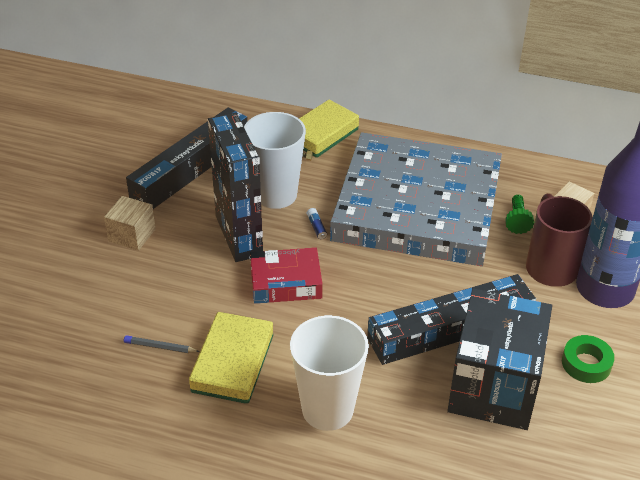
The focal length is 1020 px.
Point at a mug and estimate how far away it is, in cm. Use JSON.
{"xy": [555, 246], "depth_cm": 128.0}
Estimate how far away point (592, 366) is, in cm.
120.6
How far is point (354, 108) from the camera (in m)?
2.990
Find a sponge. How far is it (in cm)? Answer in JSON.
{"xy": [231, 357], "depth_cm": 120.2}
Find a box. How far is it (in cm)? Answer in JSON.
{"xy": [236, 185], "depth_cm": 126.3}
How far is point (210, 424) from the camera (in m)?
1.164
